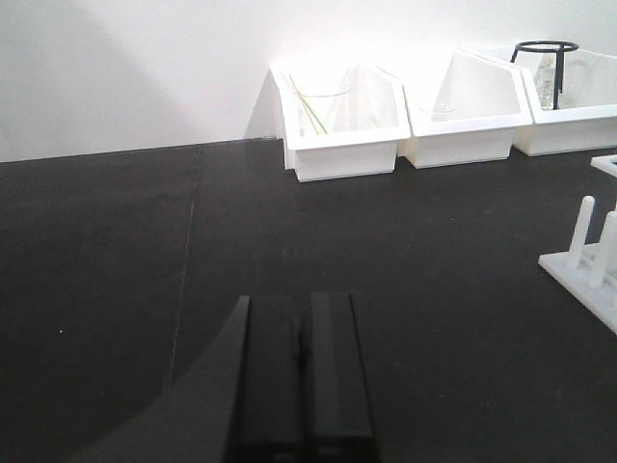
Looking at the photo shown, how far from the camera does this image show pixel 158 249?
0.501 m

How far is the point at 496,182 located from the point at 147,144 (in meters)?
0.545

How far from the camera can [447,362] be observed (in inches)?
13.19

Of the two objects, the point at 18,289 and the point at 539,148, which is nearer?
the point at 18,289

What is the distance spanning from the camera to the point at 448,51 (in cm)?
79.0

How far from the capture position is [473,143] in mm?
632

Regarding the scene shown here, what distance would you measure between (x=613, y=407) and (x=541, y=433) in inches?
2.09

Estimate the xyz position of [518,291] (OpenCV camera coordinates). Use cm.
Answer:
(18.4, 6.7, 39.9)

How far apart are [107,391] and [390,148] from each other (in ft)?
1.424

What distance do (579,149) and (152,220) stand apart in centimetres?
57.6

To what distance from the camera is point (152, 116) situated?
0.779 metres

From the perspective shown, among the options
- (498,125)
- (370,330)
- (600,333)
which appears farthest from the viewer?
(498,125)

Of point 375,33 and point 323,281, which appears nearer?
point 323,281

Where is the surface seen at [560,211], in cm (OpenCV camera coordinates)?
(28.2, 0.1, 51.5)

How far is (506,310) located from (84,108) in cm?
67.5

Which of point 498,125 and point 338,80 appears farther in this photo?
point 338,80

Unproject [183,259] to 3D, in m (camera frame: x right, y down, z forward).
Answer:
(-0.114, 0.049, 0.478)

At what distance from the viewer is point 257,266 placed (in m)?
0.458

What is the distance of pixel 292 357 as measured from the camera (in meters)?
0.092

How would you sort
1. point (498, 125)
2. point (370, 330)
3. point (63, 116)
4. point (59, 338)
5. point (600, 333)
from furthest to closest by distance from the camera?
point (63, 116) → point (498, 125) → point (59, 338) → point (600, 333) → point (370, 330)

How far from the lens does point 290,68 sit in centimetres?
76.7

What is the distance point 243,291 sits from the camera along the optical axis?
424 mm

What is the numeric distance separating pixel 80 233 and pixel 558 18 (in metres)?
0.801
